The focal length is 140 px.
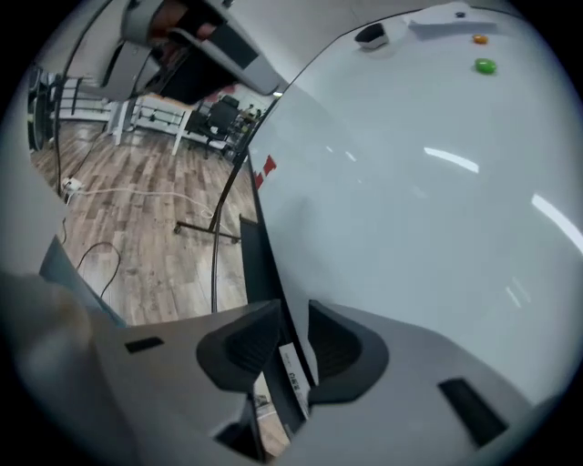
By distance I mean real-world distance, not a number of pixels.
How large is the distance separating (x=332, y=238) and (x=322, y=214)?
3.5 cm

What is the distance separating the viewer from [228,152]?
2819 millimetres

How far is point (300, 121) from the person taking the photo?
277 mm

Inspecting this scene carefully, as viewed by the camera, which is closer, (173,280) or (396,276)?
(396,276)

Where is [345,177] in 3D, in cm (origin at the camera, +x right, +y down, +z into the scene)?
(6.1, -6.5, 15.0)

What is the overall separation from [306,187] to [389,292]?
0.554 feet

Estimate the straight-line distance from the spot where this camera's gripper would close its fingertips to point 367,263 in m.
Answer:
0.076

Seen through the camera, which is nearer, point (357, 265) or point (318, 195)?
point (357, 265)

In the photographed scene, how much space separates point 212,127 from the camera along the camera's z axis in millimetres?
2254

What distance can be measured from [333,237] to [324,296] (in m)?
0.063

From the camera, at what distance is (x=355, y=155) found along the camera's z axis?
0.474 feet

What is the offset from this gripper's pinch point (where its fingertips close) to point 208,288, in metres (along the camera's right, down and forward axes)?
(-0.652, 0.382, 0.806)

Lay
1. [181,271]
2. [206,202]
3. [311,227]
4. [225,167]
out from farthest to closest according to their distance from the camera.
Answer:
[225,167] > [206,202] > [181,271] > [311,227]

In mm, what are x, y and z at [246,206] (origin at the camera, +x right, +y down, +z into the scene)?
(-684, -382, 1901)

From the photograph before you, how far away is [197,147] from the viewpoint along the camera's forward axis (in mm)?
2337

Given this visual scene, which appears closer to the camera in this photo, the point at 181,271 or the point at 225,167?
the point at 181,271

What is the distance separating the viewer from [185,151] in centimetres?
199.7

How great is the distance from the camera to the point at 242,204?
6.173 feet

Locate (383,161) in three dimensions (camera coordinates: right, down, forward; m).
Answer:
(0.091, -0.073, 0.117)

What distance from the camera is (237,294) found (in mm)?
1022

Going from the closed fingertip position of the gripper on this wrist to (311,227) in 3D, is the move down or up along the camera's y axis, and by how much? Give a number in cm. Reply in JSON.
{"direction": "up", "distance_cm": 5.9}

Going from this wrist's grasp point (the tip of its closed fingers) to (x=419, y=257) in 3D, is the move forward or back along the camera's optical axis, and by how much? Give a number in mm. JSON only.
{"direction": "back", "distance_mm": 27}

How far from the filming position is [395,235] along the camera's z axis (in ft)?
0.321

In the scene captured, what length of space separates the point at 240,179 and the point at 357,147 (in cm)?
261.5

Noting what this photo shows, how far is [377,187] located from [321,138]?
0.146m

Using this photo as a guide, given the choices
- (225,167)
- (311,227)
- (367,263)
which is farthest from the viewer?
(225,167)

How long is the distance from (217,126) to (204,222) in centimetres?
246.4
